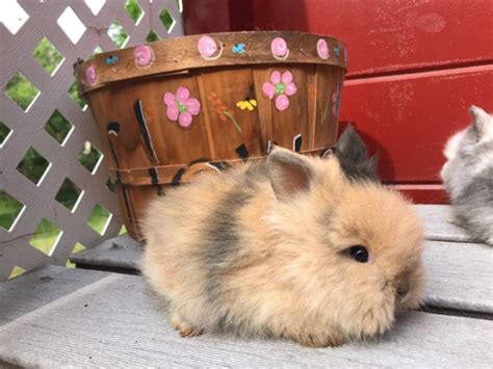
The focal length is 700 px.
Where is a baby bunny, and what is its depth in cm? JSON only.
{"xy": [284, 252], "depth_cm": 40.3}
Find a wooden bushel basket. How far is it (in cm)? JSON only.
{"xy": [209, 105], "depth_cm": 52.6}
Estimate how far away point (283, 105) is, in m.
0.540
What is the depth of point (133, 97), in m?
0.533
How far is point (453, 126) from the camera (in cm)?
72.7
